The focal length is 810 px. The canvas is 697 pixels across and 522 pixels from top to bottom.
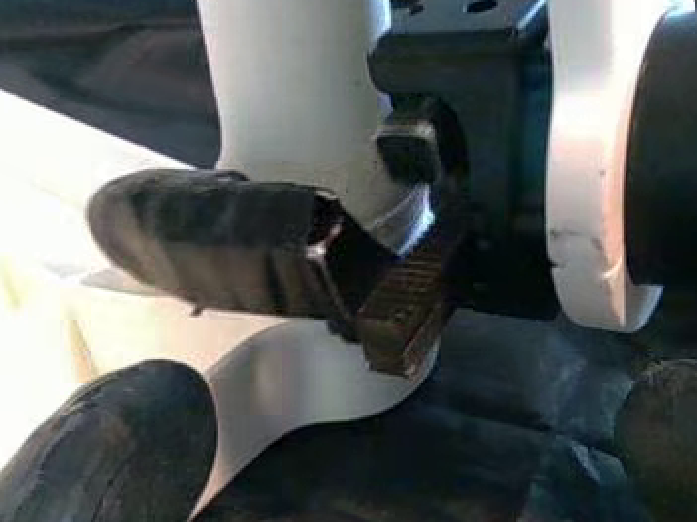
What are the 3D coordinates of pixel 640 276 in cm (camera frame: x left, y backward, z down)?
(-4.7, -13.0, 0.3)

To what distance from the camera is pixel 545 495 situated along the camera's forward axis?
17.6 centimetres

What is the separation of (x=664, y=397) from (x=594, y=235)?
0.038 metres

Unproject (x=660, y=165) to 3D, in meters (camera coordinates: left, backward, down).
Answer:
(-0.044, -0.116, -0.013)

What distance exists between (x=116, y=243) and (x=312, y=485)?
71 millimetres

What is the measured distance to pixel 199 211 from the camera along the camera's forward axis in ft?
0.503

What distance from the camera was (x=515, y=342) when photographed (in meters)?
0.214

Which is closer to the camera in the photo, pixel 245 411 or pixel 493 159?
pixel 493 159

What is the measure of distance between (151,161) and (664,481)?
0.596ft

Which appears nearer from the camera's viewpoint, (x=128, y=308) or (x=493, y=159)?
(x=493, y=159)

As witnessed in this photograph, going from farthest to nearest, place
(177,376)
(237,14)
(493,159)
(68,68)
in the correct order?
(68,68) > (237,14) > (493,159) > (177,376)

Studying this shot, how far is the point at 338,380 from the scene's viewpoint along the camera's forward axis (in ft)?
0.630

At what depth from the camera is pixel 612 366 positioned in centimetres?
20.4

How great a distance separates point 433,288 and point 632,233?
3.4 centimetres

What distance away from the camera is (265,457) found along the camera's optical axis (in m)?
0.193

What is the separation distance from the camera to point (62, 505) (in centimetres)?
6.5

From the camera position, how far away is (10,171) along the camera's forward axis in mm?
275

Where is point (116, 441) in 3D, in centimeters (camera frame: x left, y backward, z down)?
(2.2, -7.5, 1.7)

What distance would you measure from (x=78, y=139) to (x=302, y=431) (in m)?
0.130

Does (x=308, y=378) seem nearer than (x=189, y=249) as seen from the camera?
No

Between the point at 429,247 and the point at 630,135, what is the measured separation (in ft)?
0.135

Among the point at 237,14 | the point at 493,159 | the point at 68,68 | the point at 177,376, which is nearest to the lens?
the point at 177,376

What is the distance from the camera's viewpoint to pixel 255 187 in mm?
150
